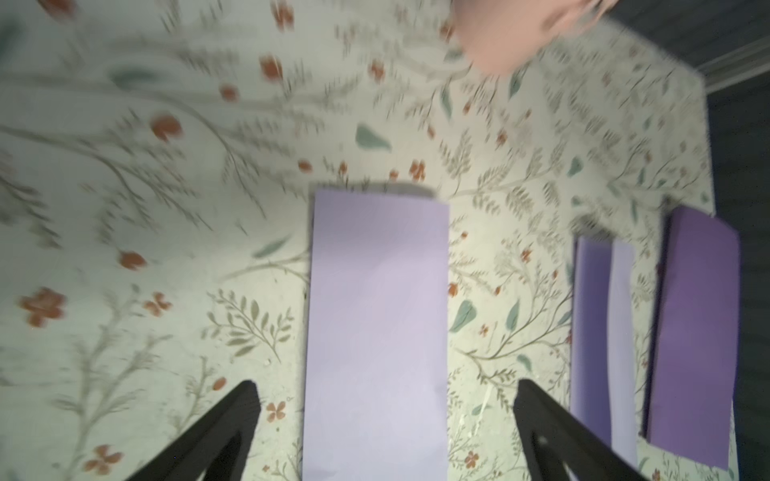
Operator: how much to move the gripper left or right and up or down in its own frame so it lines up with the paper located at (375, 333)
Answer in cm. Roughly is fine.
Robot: left by 1, down by 7
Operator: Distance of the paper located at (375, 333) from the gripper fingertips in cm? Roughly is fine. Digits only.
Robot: 11
